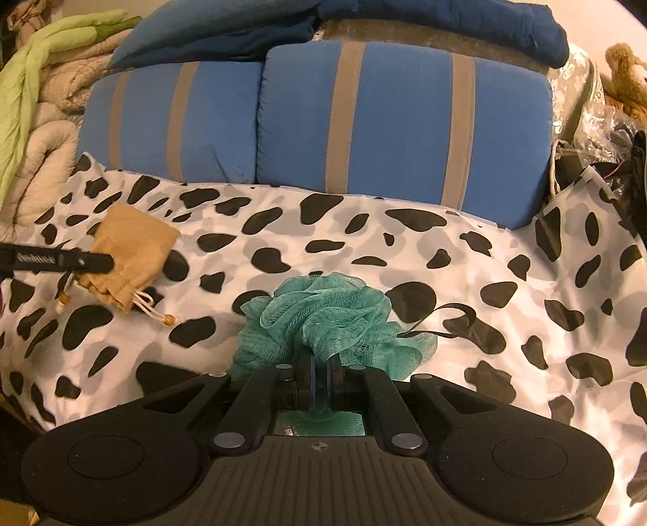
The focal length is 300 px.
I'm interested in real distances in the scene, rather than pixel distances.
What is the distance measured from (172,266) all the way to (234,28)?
544 mm

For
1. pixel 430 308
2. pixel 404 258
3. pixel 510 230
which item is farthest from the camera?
pixel 510 230

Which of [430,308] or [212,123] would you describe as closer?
[430,308]

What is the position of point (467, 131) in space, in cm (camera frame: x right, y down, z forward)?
(26.1, -26.4, 43.8)

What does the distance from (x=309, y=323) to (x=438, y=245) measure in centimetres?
36.4

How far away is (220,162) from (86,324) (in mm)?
429

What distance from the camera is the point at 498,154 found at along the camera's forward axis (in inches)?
17.20

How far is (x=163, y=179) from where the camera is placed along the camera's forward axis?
25.60 inches

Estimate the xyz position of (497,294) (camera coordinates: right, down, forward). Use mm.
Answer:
(254, 19, 377)

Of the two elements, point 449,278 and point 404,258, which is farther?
point 404,258

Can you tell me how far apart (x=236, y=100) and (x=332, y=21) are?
0.285m

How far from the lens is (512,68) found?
37.5 cm

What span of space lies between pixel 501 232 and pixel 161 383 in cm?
59.5

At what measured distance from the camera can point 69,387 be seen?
0.892 feet

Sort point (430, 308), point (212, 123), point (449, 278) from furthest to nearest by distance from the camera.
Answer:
point (212, 123) > point (449, 278) > point (430, 308)

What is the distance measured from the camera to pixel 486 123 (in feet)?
1.382

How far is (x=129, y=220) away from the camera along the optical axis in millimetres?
266

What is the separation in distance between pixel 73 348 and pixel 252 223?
37.0 cm

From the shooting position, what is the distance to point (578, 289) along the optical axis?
0.339 metres

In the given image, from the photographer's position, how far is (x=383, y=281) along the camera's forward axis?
0.414m

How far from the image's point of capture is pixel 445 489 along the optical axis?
41mm

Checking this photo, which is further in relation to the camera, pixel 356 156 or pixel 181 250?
pixel 356 156

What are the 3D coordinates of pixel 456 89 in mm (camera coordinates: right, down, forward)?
(244, -339, 416)
